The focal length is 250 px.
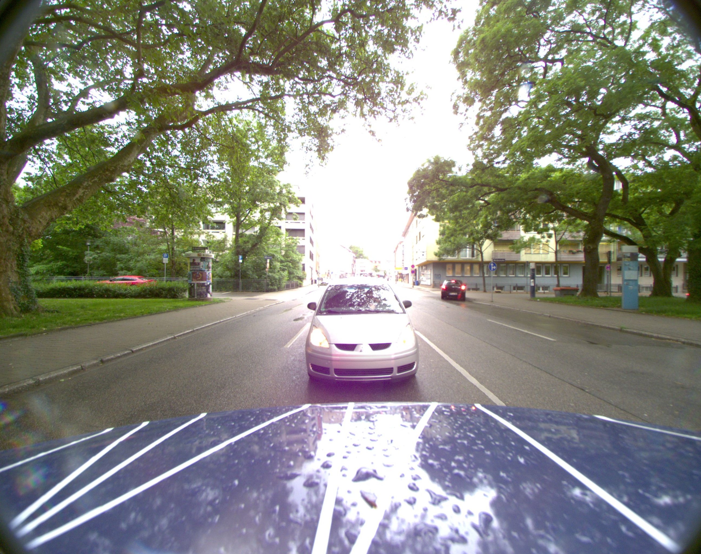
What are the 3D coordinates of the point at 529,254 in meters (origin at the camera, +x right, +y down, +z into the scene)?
(24.52, -3.43, 33.88)

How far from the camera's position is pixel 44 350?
17.9ft

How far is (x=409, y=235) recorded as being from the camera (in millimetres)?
65588

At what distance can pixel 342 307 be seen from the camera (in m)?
5.39

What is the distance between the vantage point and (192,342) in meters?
6.75

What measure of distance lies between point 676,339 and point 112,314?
1767cm

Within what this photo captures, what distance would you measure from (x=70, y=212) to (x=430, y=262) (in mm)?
33569

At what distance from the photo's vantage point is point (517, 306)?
14008 millimetres

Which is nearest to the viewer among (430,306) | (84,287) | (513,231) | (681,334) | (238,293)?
(681,334)

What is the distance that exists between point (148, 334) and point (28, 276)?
4.15 metres

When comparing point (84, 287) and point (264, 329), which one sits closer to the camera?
point (264, 329)

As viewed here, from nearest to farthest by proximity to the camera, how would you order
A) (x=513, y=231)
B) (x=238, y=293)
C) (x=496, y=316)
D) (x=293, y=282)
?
(x=496, y=316), (x=238, y=293), (x=293, y=282), (x=513, y=231)

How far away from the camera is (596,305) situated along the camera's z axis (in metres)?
12.0

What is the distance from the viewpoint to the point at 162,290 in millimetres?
16691

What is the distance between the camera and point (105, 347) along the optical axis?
587 cm

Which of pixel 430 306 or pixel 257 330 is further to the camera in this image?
pixel 430 306

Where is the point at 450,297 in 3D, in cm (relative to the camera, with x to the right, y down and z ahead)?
(710, 129, 1761)

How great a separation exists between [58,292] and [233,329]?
16580 mm

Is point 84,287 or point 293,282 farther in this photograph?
point 293,282

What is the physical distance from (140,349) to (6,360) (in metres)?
2.05

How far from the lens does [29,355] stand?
5115 mm

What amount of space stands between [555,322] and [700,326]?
3.69m

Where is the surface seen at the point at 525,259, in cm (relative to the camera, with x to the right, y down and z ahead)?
(2384, -275, 3388)
